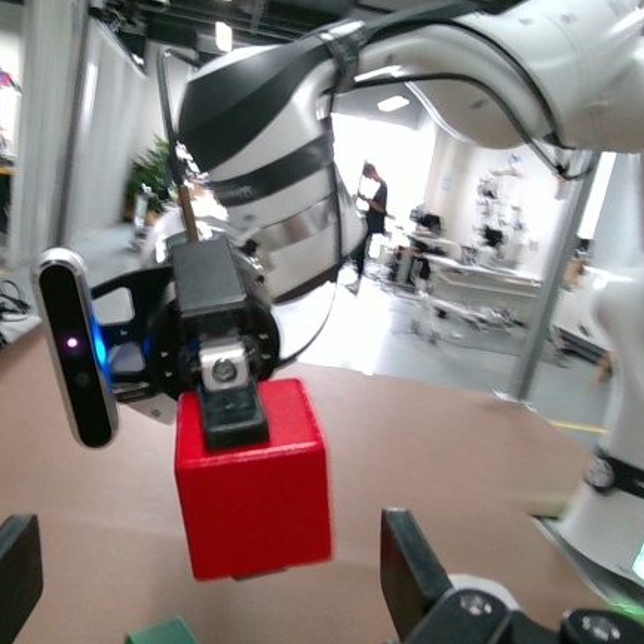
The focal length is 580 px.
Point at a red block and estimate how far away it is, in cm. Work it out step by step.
Pixel: (255, 506)
Edge pixels: (179, 489), (326, 469)
Span in the image = √((326 - 179)² + (489 - 469)²) = 148 px
Physical span ≈ 6.6 cm
Distance from the camera = focal length · physical span / span in the image = 580 · 6.6 / 148 = 25.9 cm
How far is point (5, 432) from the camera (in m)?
0.852
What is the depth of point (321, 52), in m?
0.497
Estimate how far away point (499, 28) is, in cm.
52.9
